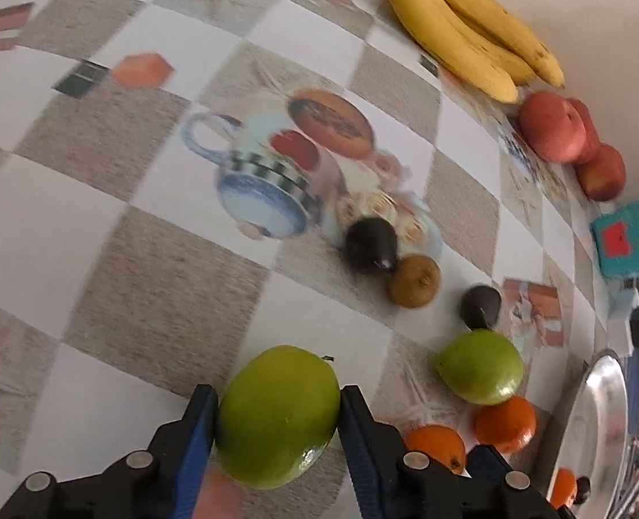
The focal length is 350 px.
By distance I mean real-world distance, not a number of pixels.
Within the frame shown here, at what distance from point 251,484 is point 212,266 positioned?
84mm

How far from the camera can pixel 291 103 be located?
0.174 m

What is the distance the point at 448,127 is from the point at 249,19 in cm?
15.0

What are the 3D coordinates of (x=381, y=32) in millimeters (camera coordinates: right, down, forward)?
(54, -179, 232)

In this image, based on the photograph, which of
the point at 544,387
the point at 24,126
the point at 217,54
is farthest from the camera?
the point at 544,387

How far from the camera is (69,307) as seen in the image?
0.106 metres

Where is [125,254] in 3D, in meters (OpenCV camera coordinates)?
(-0.074, -0.003, 0.121)

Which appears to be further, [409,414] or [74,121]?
[409,414]

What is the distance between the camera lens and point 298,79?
0.592 ft

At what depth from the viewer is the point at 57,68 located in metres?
0.123

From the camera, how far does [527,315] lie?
0.221m

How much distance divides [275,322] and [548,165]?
0.339m

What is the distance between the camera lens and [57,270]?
107 mm

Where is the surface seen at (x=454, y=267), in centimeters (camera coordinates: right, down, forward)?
(7.8, 0.3, 19.4)

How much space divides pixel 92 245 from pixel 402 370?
0.149m

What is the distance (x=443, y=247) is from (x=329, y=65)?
12.8 cm

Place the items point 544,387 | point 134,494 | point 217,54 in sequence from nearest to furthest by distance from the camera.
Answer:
point 134,494, point 217,54, point 544,387

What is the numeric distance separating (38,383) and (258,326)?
0.300 ft

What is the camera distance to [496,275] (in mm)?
212

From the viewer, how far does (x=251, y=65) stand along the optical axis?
0.560 ft

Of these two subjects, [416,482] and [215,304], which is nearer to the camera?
[416,482]

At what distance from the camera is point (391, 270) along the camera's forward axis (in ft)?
0.505

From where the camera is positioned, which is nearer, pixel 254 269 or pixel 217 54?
pixel 254 269
